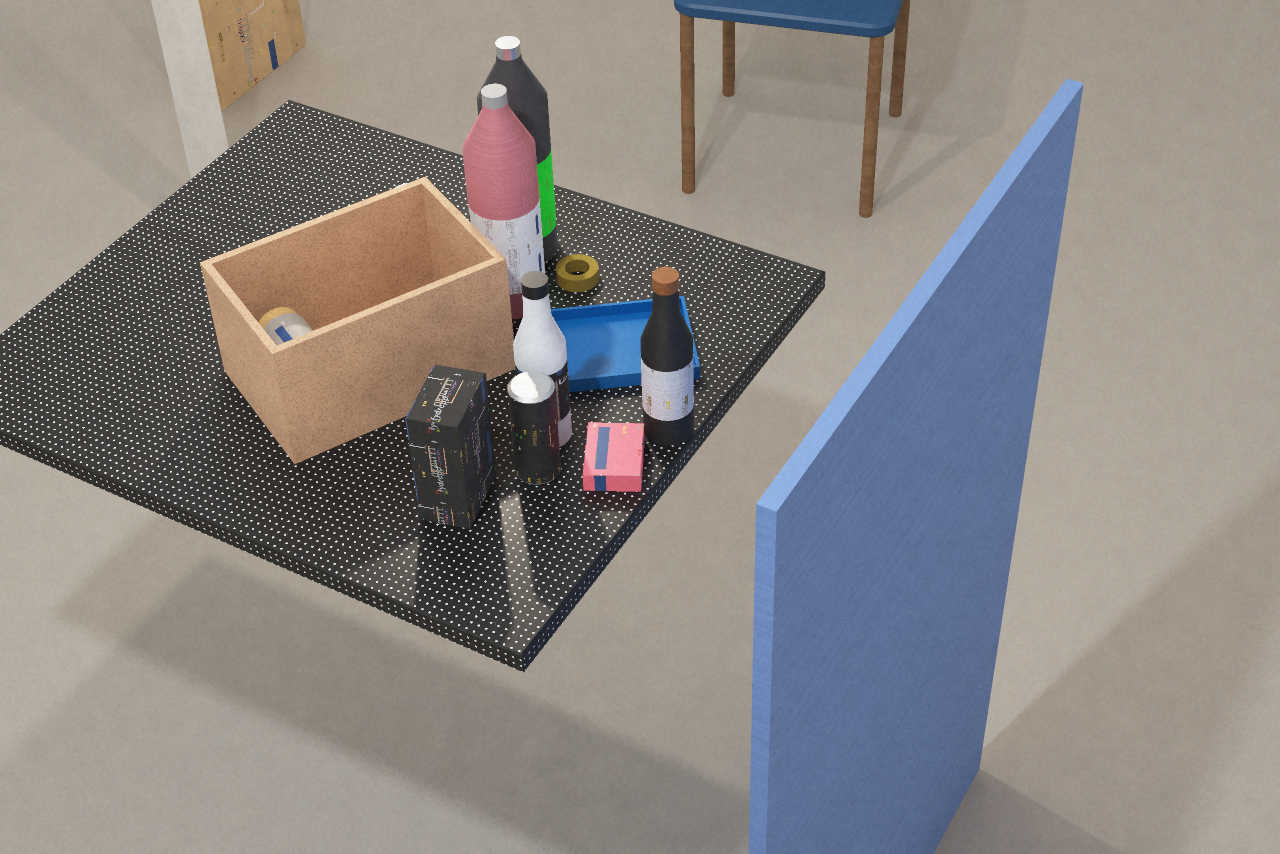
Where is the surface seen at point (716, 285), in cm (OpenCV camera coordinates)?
(9.8, -18.2, 249.0)

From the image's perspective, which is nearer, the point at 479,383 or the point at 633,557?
the point at 479,383

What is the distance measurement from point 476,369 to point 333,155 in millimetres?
546

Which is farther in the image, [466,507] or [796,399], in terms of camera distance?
[796,399]

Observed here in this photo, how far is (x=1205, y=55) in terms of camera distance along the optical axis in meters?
4.46

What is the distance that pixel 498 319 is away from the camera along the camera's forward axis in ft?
7.60

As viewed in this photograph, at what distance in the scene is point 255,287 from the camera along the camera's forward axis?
2.33 m

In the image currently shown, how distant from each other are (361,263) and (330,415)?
0.787 ft

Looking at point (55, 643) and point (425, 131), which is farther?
point (425, 131)

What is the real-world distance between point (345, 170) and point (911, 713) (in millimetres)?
1071

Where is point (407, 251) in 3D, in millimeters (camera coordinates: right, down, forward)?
(-292, -220, 2431)

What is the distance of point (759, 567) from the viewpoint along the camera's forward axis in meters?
1.74

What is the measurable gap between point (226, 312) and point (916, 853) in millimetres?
1255

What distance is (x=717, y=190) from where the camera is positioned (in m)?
4.12

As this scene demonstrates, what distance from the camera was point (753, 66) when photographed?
4.47 meters

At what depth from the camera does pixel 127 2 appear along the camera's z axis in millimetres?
4755

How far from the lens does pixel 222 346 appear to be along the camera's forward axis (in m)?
2.35
